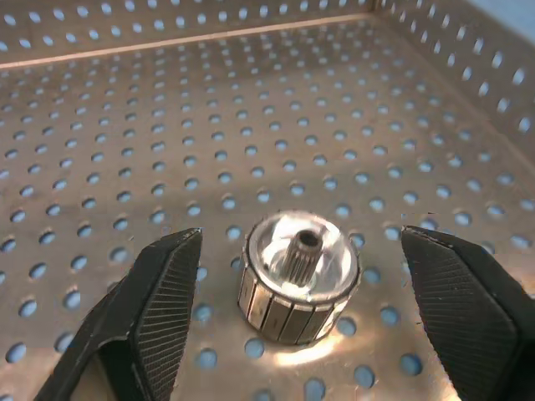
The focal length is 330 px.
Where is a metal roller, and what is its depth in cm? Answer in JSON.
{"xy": [299, 263], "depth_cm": 9.8}
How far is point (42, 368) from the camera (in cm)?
11.5
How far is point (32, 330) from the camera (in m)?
0.12
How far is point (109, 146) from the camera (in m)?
0.19
